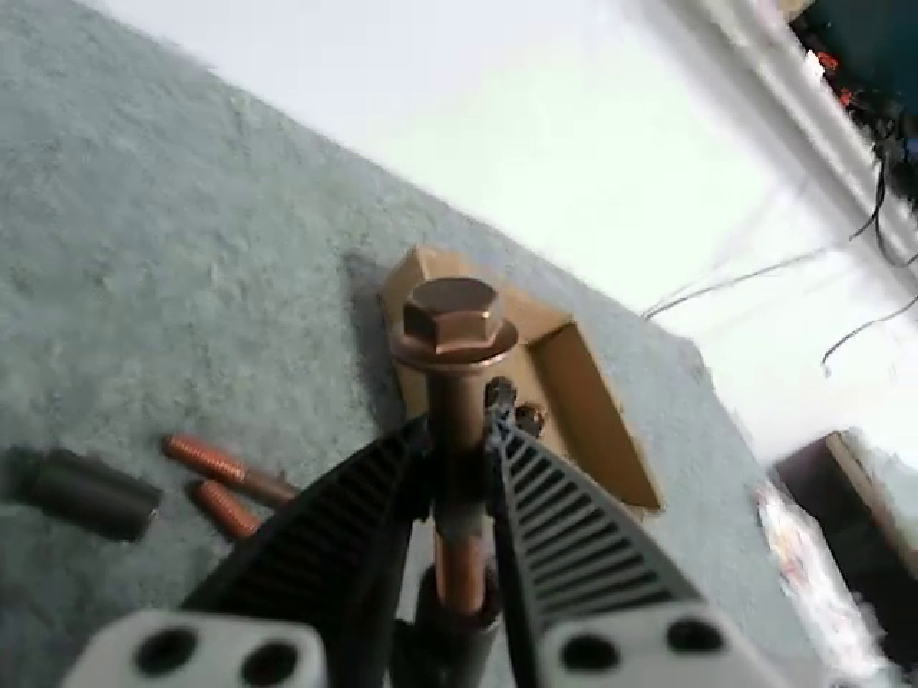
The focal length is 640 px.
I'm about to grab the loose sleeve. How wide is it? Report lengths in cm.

2

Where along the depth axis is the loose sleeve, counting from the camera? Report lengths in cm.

19

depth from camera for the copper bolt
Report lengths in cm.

11

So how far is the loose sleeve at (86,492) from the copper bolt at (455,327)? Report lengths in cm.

14

